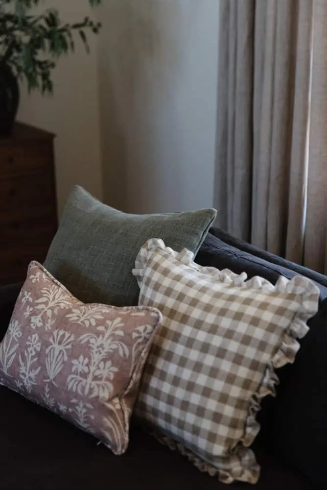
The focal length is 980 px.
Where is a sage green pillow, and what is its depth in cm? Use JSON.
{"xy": [113, 246], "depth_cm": 281.8}
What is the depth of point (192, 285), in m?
2.564
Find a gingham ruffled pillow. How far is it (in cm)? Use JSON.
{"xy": [215, 355], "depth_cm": 243.2}
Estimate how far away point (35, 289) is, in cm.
275.4
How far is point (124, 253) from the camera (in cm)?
278.8
